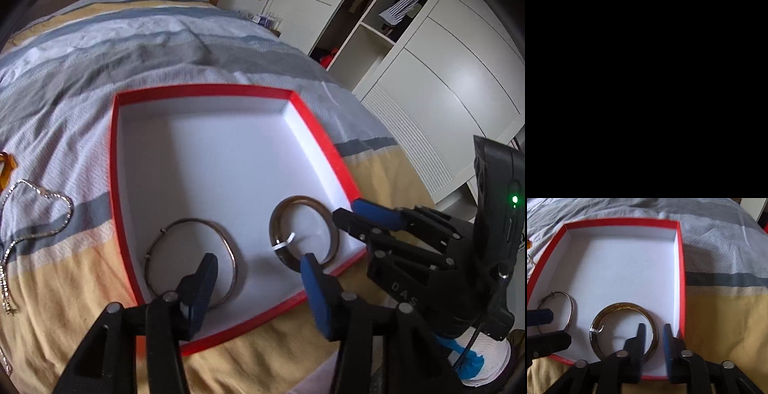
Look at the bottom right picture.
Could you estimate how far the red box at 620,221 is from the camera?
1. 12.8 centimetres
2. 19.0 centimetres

2.

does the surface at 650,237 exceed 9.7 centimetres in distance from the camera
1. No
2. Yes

2.

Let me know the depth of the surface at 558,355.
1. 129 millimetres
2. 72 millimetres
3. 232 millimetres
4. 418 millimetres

1.

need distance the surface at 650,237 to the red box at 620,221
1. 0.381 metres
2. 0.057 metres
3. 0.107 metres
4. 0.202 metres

2.

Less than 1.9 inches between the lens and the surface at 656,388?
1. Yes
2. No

2.

